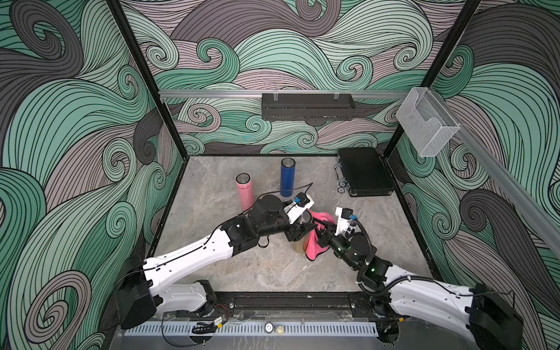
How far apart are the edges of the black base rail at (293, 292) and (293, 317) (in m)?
0.075
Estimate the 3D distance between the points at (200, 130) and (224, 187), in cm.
34.6
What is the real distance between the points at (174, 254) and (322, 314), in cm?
56.6
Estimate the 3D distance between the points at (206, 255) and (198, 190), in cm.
65.9
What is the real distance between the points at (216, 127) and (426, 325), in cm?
119.8
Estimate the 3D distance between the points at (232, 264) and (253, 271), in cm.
9.0
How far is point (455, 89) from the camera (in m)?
0.803
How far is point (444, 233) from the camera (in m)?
0.857
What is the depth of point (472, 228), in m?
0.739
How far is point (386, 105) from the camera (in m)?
1.041
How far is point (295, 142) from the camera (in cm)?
122.0
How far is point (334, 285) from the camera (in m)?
0.796
